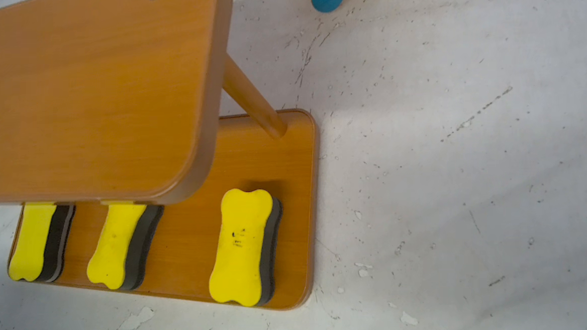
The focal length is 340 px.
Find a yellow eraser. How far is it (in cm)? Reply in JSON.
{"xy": [241, 279], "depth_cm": 21.7}
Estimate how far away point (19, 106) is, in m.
0.15
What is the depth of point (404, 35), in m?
0.26
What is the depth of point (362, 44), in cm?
26.6
